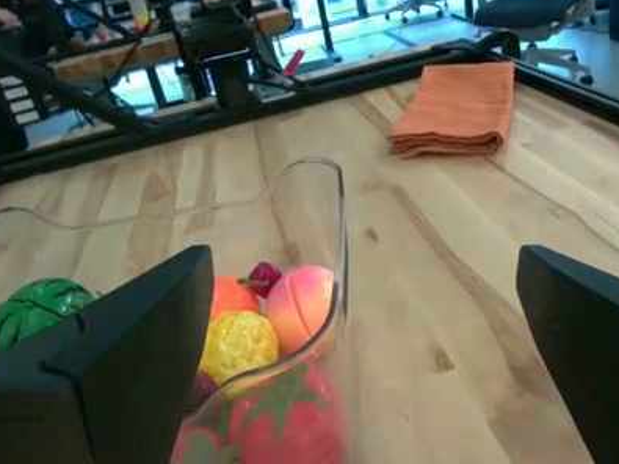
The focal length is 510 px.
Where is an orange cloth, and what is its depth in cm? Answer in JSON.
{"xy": [453, 121], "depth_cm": 56.4}
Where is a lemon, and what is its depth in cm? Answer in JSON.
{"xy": [242, 339], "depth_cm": 26.9}
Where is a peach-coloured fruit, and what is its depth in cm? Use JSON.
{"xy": [300, 293], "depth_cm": 29.7}
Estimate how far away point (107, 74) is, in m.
1.696
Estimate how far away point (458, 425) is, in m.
0.253
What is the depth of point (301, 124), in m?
0.689
